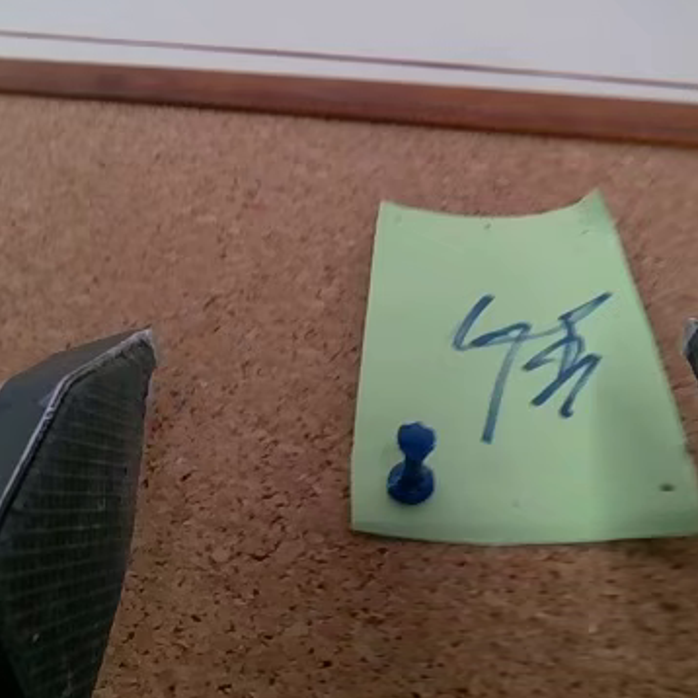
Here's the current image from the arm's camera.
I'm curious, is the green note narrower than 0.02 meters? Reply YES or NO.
NO

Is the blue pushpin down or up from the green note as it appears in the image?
down

